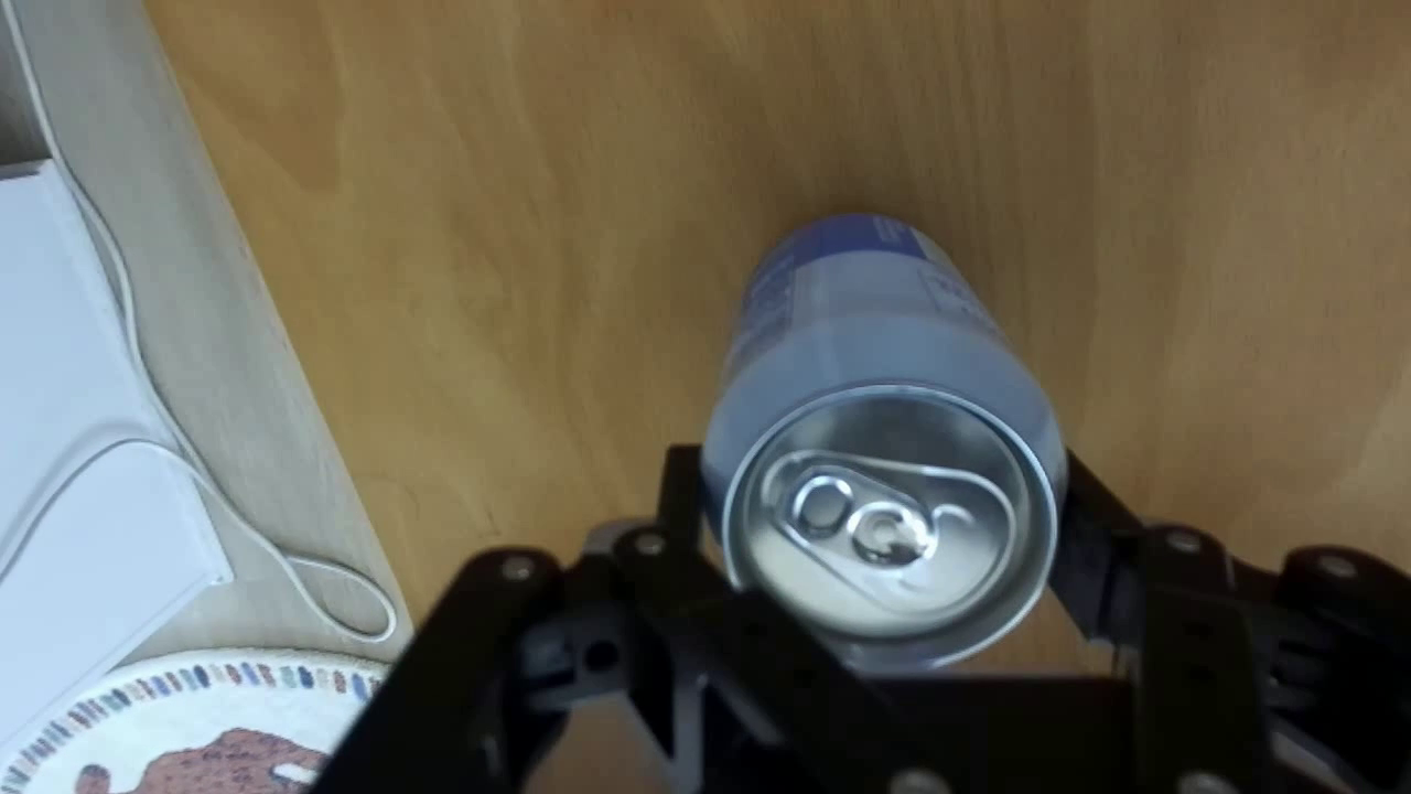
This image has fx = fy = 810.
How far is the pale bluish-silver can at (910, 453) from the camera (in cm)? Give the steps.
Physical size ≈ 6.3 cm
Edge pixels: (716, 401), (1061, 495)
Apparent size = sqrt((1061 - 716)^2 + (495 - 401)^2) = 358 px
Distance from the camera = focal length * physical size / apparent size = 810 * 6.3 / 358 = 14.3 cm
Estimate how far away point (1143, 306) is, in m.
0.235
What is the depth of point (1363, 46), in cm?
20.5
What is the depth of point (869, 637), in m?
0.156
